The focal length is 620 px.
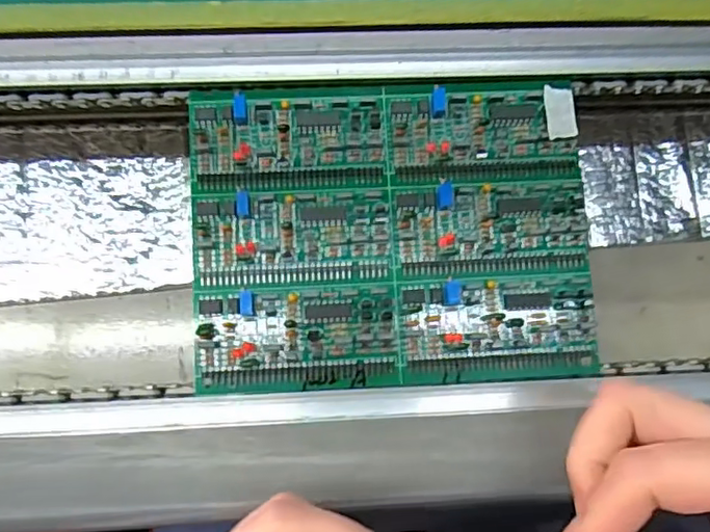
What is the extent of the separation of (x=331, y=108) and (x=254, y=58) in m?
0.04

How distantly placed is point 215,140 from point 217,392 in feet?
0.34

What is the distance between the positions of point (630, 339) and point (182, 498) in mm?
274

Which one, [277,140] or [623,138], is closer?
[277,140]

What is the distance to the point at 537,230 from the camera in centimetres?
26.2

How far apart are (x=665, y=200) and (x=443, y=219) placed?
0.602 feet

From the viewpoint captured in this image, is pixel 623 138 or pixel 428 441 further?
pixel 623 138

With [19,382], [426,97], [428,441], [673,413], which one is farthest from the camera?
[19,382]

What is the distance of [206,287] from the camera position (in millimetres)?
250

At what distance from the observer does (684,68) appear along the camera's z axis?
273mm

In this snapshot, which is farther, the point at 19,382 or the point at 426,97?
the point at 19,382

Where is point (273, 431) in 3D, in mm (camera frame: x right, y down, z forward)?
(-32, 64, 239)

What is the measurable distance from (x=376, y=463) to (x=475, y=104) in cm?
15.6

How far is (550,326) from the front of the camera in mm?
258

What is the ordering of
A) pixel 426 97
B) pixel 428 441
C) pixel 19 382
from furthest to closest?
1. pixel 19 382
2. pixel 426 97
3. pixel 428 441

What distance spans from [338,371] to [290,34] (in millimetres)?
141

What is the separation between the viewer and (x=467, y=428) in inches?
9.49

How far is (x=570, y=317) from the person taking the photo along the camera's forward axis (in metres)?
0.26

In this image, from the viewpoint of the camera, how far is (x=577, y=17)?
0.26 metres

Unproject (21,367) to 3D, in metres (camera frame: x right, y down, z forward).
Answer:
(-0.187, 0.057, 0.342)

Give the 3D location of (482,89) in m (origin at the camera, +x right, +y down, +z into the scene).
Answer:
(0.055, -0.076, 0.267)

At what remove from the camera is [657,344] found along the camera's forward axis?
37.2 centimetres

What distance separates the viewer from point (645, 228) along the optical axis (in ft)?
1.20
